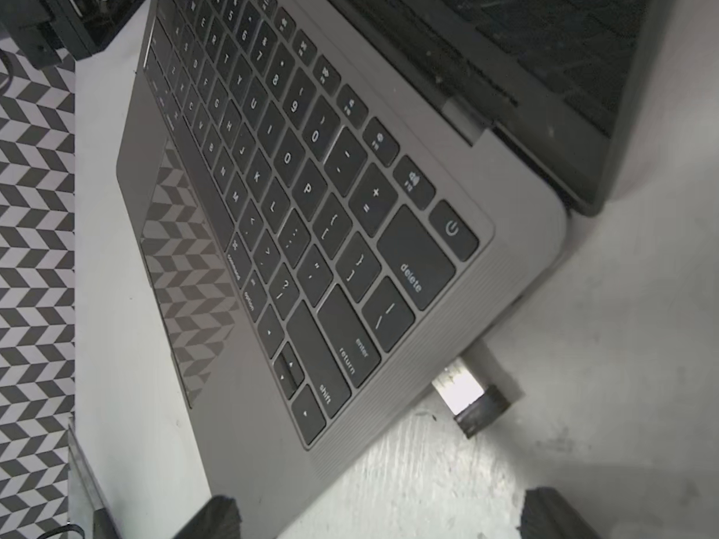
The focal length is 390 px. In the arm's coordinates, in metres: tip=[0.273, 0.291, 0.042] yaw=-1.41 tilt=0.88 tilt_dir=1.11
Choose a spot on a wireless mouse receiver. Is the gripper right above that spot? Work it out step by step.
Wireless mouse receiver: pixel (474, 393)
Where the gripper would land: (419, 457)
Error right in the image ≈ 0.019 m
Error up in the image ≈ 0.022 m
Image right, in the arm's axes = (cos(yaw), sin(yaw)) = (cos(-1.41), sin(-1.41)) = (0.160, -0.987)
Image up, in the arm's axes = (-sin(yaw), cos(yaw)) = (0.987, 0.160)
Move = error right * image right + error up * image up = 0.019 * (0.160, -0.987) + 0.022 * (0.987, 0.160) = (0.025, -0.015) m
Goal = tip + move = (0.273, 0.291) + (0.025, -0.015) = (0.298, 0.276) m
Distance to move = sqrt(0.025^2 + (-0.015)^2) = 0.029 m
Lined up (within 0.02 m)? 0.029 >= 0.02, so no
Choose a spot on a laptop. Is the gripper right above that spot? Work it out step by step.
Laptop: pixel (519, 234)
Where the gripper would land: (419, 457)
Error right in the image ≈ 0.031 m
Error up in the image ≈ 0.061 m
Image right, in the arm's axes = (cos(yaw), sin(yaw)) = (cos(-1.41), sin(-1.41)) = (0.160, -0.987)
Image up, in the arm's axes = (-sin(yaw), cos(yaw)) = (0.987, 0.160)
Move = error right * image right + error up * image up = 0.031 * (0.160, -0.987) + 0.061 * (0.987, 0.160) = (0.065, -0.021) m
Goal = tip + move = (0.273, 0.291) + (0.065, -0.021) = (0.338, 0.270) m
Distance to move = sqrt(0.065^2 + (-0.021)^2) = 0.068 m
Lined up (within 0.02 m)? 0.068 >= 0.02, so no
